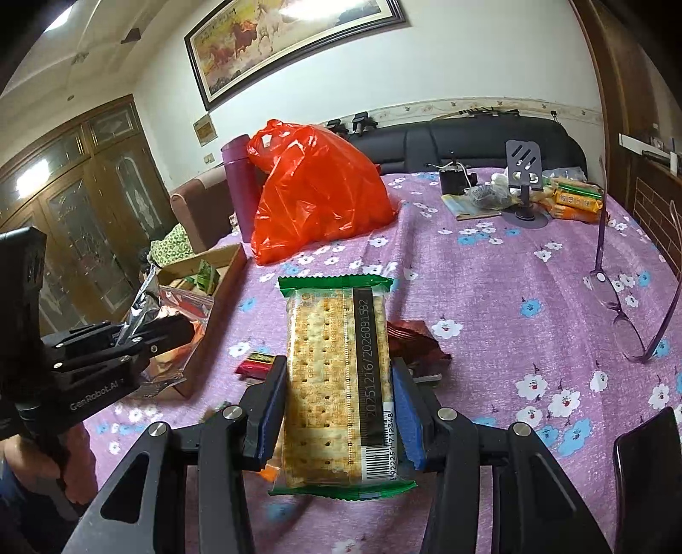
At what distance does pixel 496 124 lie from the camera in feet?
3.317

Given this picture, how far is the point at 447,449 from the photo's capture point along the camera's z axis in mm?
61

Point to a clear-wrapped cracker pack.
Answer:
(336, 384)

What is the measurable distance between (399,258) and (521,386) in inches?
7.62

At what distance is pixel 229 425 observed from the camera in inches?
2.72

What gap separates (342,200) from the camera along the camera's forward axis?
1.262 ft

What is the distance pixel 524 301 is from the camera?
209 millimetres

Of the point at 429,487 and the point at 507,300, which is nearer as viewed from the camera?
the point at 429,487

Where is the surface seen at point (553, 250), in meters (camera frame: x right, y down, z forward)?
(0.274, -0.055, 0.243)

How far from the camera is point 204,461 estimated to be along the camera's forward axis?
2.08 inches

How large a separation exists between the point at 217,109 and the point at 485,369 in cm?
269.3

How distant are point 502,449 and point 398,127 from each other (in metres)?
1.678

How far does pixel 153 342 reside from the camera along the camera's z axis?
0.445 ft

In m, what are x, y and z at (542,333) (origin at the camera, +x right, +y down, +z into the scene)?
(0.179, 0.035, 0.174)

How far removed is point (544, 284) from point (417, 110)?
1.590 m

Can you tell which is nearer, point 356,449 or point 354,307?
point 356,449

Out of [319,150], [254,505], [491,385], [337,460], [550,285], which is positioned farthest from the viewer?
[319,150]

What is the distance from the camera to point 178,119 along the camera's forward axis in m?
1.992
